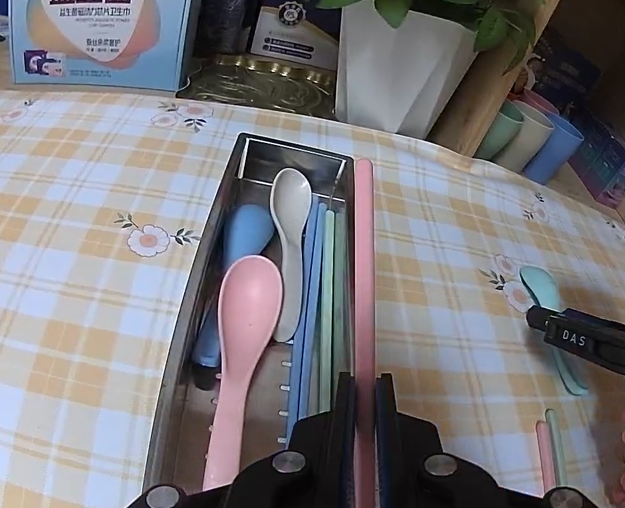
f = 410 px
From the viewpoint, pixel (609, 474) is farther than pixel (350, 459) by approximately 5.4in.
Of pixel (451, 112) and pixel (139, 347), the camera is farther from pixel (451, 112).
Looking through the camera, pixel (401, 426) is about 3.7in away.
